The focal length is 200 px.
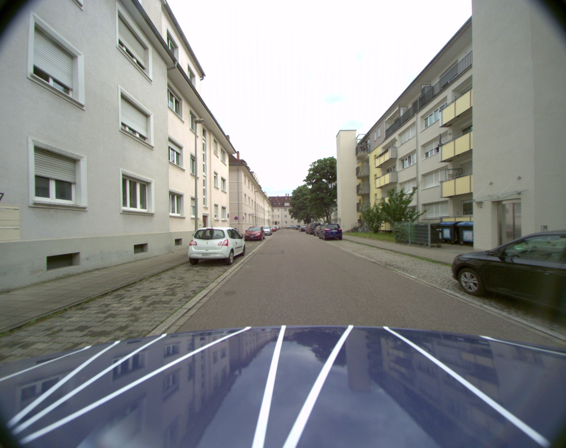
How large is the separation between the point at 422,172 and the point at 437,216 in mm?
4328

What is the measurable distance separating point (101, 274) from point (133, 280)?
147 centimetres

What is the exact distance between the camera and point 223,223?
20.9m

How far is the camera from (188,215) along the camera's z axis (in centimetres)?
1335

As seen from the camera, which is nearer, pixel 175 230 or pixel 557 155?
pixel 557 155

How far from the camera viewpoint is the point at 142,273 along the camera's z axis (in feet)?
22.3

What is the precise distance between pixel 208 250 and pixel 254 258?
328cm

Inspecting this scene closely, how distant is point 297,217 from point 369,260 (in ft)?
222

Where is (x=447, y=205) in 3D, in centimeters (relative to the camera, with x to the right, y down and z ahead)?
(1332, -164, 1619)

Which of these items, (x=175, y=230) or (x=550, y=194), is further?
(x=175, y=230)

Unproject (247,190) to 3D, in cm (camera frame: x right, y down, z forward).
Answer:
(-605, -578, 3266)

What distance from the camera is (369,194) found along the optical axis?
3213 centimetres

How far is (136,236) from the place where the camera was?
8229 mm

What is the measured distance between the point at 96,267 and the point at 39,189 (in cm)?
258

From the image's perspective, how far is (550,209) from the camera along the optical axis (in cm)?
708

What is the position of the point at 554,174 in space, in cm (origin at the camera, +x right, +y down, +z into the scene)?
(959, -182, 706)

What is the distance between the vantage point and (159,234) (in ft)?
31.9

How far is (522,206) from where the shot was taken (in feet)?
24.4

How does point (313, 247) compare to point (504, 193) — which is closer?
point (504, 193)

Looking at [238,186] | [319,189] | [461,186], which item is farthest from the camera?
[319,189]

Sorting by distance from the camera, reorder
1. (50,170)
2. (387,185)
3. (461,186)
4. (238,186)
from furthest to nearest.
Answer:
(238,186) → (387,185) → (461,186) → (50,170)

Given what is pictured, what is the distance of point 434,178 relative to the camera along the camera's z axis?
57.4ft

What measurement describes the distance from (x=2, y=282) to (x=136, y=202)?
190 inches
